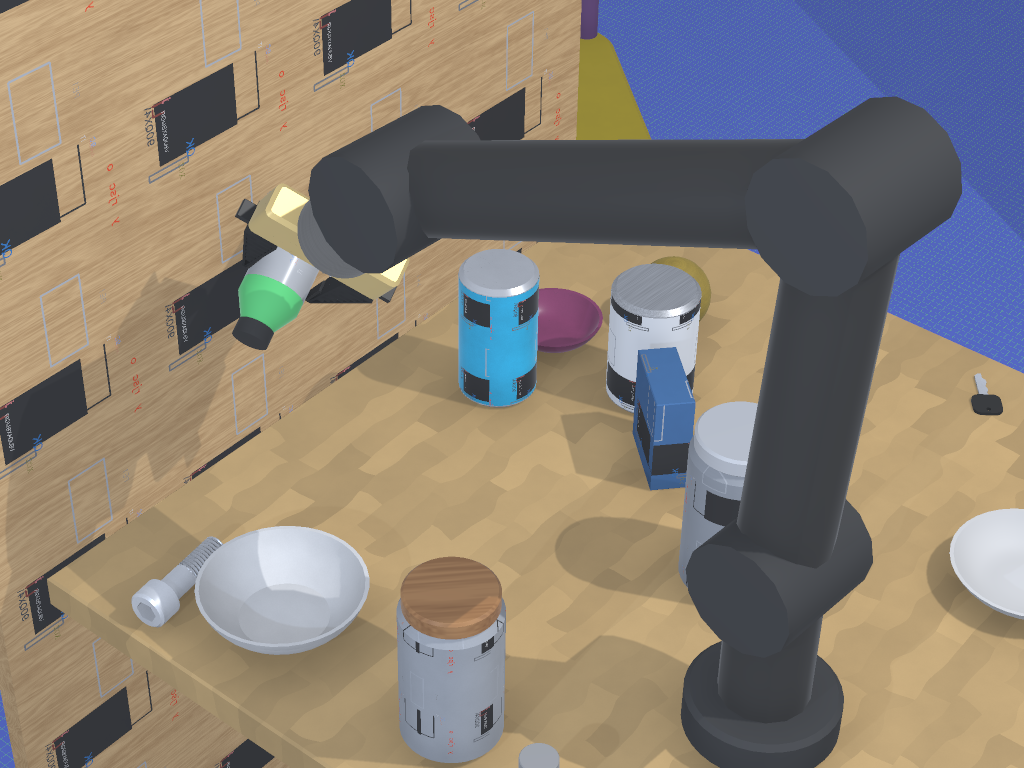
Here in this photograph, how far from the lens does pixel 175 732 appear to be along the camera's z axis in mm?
1935

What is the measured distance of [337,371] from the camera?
1.901 metres

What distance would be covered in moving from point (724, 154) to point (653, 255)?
719 millimetres

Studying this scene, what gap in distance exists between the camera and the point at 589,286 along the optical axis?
1916mm

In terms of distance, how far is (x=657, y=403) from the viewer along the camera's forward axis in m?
1.643

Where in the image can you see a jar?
(451, 659)

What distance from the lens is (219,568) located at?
1.580m

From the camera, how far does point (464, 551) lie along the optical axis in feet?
5.369

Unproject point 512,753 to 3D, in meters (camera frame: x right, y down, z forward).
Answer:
(0.000, 0.258, 1.475)

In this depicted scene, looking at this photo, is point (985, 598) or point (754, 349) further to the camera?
point (754, 349)

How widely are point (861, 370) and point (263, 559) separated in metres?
0.541

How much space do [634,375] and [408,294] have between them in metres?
0.289

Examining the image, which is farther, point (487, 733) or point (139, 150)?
point (139, 150)

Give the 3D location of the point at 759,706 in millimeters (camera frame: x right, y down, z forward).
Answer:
(170, 221, 1446)

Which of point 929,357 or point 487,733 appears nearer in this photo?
point 487,733

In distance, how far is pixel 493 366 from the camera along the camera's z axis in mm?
1744

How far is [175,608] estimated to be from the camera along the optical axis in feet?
5.122

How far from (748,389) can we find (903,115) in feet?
2.039
